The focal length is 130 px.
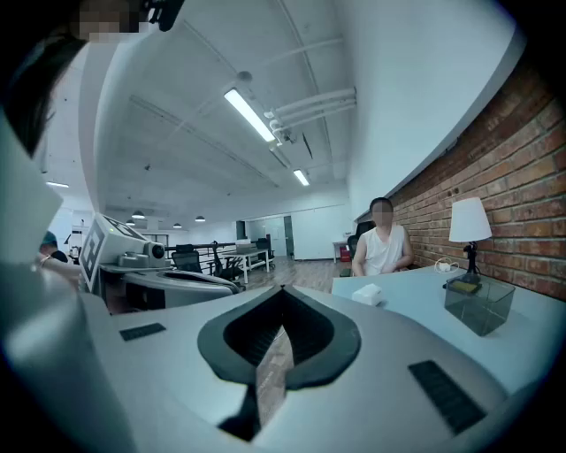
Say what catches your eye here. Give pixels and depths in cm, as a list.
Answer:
- packet [367,294]: 42.7 cm

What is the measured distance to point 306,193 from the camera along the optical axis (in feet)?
16.641

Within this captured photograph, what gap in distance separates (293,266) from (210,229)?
362.4 cm

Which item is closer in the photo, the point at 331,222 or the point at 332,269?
the point at 332,269

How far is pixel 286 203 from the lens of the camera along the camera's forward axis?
526.6 cm

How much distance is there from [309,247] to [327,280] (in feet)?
7.201

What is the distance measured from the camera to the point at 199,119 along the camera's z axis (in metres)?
1.875

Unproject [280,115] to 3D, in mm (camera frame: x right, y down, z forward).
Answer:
(-47, -1629, 1723)

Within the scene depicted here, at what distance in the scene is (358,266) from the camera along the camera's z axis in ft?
3.371

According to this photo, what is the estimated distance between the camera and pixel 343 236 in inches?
175.62

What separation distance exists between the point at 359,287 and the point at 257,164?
153.84 inches

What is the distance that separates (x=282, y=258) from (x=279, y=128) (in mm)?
4531

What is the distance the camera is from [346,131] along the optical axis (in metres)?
2.285

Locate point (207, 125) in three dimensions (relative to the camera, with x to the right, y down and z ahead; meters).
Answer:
(-1.484, -1.890, 2.057)

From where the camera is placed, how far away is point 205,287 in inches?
3.57

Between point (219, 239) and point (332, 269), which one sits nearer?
point (332, 269)

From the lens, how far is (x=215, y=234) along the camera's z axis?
5064 mm

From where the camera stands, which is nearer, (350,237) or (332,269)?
(350,237)
